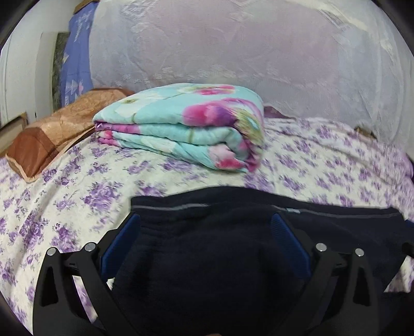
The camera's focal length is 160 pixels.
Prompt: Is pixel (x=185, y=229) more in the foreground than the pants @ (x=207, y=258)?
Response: no

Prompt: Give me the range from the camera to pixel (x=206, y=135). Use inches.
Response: 11.4 in

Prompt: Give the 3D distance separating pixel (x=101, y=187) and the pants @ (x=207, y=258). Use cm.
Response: 20.2 cm

